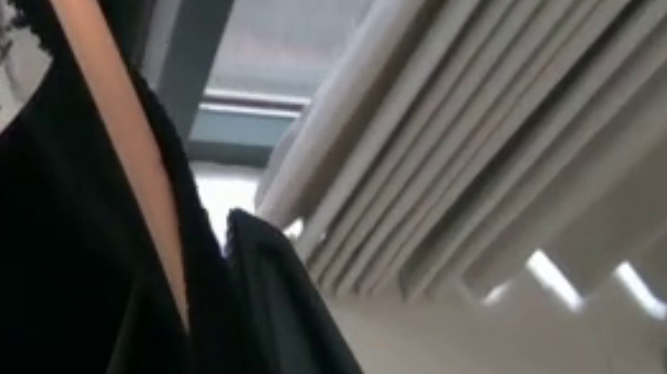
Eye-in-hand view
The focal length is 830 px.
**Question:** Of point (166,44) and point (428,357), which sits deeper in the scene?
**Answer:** Point (428,357)

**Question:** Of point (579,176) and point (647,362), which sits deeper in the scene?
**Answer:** Point (647,362)

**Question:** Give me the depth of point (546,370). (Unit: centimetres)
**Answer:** Approx. 136 cm

